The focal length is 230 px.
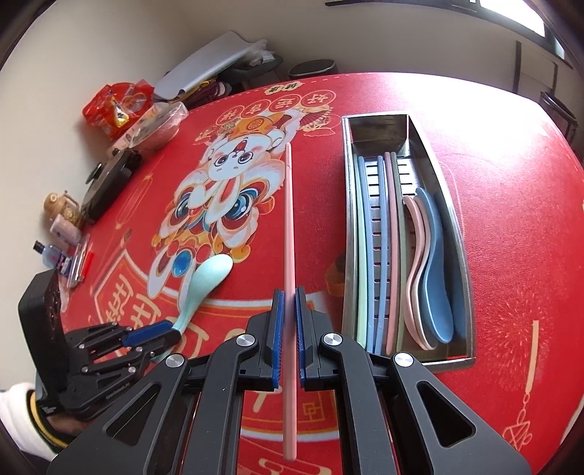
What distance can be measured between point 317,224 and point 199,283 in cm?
13.7

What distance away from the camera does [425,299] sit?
13.3cm

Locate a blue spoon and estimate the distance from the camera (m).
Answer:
[434,263], 0.150 m

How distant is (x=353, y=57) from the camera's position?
832 millimetres

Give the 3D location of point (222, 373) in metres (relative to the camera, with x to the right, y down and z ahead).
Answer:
(-0.021, 0.042, 0.061)

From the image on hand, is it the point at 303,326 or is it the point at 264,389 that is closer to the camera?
the point at 264,389

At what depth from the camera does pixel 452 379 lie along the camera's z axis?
0.120 m

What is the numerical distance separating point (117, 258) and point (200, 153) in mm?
268

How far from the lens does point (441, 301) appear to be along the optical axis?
13.8 centimetres

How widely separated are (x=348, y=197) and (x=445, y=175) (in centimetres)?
14.1

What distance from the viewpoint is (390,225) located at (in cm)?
20.4

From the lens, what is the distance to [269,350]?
0.244ft

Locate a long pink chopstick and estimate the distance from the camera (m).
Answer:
(289, 219), 0.163 m

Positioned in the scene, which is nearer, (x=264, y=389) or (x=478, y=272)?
(x=264, y=389)

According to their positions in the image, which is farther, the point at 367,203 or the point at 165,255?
the point at 165,255

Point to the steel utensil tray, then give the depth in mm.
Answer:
(350, 205), 184 mm

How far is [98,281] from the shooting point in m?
0.339

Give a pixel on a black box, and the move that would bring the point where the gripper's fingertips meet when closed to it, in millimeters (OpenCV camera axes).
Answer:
[106,183], offset (-506, -202, 331)

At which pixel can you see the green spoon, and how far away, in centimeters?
(208, 274), 22.0 centimeters

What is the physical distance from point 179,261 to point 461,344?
31.8 cm

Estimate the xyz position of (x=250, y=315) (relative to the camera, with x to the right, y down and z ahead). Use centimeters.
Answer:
(-3.7, 7.0, 20.9)

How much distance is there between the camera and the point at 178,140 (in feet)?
1.658
